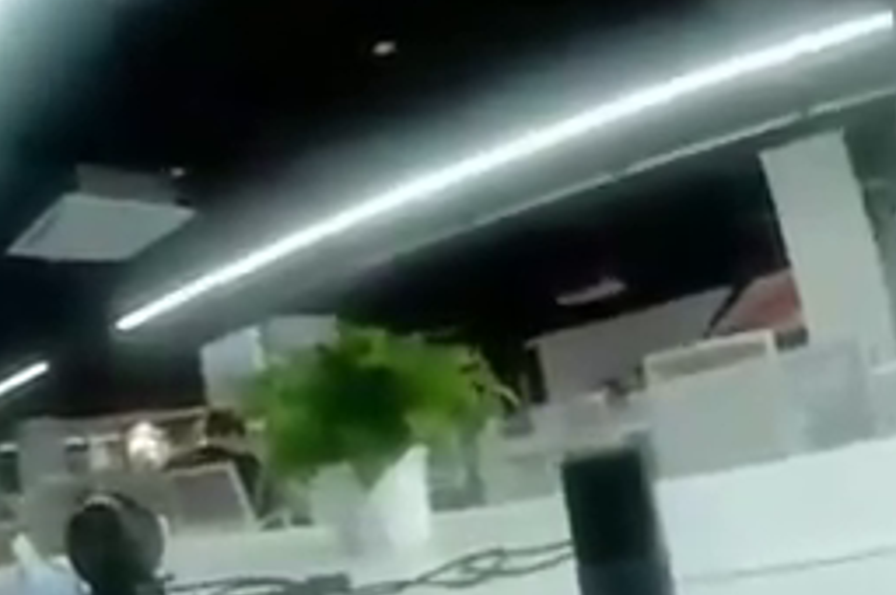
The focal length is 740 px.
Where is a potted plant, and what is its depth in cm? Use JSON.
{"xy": [355, 407], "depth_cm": 93.2}
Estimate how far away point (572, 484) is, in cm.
23.1
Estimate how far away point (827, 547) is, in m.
0.473
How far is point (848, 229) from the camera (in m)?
4.390
